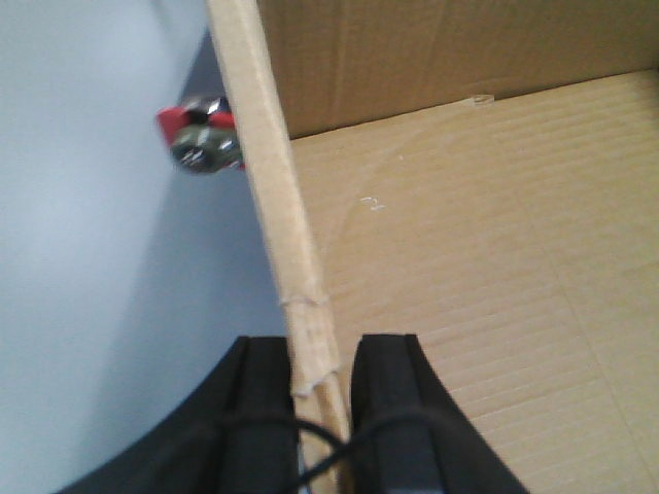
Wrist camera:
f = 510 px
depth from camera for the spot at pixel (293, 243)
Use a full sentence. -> From the lens, the spot at pixel (293, 243) is about 105 millimeters away.
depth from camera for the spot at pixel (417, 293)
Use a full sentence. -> From the lens, the spot at pixel (417, 293) is about 288 millimeters away.
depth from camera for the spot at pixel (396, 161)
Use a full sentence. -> From the lens, the spot at pixel (396, 161) is about 323 millimeters away.
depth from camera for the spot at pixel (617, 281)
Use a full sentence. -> From the lens, the spot at pixel (617, 281) is about 296 millimeters away.
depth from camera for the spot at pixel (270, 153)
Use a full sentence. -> From the lens, the spot at pixel (270, 153) is about 110 millimeters away.
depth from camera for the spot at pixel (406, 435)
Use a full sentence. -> From the lens, the spot at pixel (406, 435) is about 77 millimeters away.
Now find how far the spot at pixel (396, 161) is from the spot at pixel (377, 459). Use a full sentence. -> Measured in 3D, the distance from the spot at pixel (377, 459) to the spot at pixel (396, 161) is 263 millimeters.
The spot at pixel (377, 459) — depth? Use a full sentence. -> The scene depth at the spot at pixel (377, 459) is 74 millimeters.
